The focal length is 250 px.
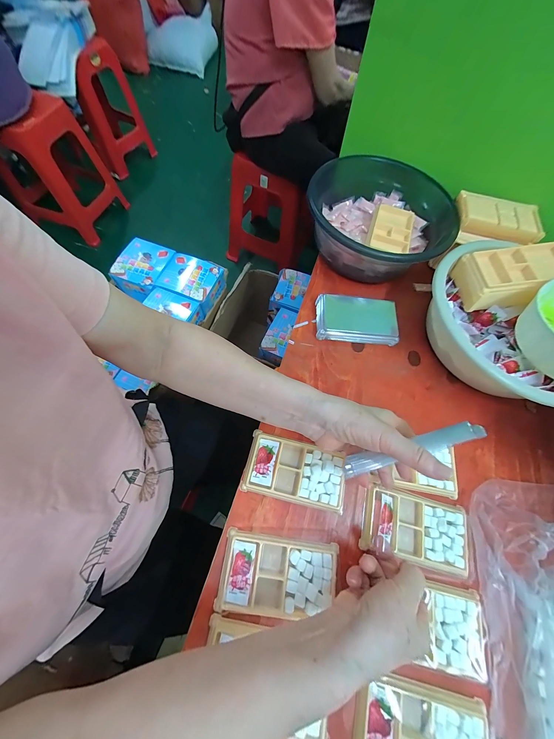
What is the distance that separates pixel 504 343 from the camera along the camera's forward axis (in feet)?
1.289

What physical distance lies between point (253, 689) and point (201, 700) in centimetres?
3.7

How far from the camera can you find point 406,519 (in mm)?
339

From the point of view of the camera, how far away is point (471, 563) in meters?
0.315

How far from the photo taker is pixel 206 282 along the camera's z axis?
0.800 metres

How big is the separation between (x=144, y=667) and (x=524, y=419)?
56.5cm

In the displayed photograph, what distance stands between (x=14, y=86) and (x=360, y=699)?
75.60 inches

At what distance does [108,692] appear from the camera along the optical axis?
0.195 m

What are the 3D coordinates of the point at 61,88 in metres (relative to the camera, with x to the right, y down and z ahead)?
(-0.995, -1.295, 1.165)

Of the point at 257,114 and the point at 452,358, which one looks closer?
the point at 452,358

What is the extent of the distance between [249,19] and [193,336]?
976 millimetres

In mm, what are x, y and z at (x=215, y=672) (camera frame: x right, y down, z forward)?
(-48, 240, 200)

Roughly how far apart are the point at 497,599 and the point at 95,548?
1.520 ft

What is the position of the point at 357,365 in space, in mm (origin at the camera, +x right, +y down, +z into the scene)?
(135, -7, 425)

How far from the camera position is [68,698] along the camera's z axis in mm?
189

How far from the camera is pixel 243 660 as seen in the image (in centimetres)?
20.6

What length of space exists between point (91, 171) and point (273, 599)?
2.074 meters

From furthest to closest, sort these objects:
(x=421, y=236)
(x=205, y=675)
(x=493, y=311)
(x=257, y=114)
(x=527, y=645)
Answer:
(x=257, y=114) → (x=421, y=236) → (x=493, y=311) → (x=527, y=645) → (x=205, y=675)

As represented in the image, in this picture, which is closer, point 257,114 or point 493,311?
point 493,311

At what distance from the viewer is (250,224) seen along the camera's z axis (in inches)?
57.88

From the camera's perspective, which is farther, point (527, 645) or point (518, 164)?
point (518, 164)

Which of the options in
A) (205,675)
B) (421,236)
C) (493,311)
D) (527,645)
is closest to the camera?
(205,675)

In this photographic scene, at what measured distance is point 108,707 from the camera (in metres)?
0.184
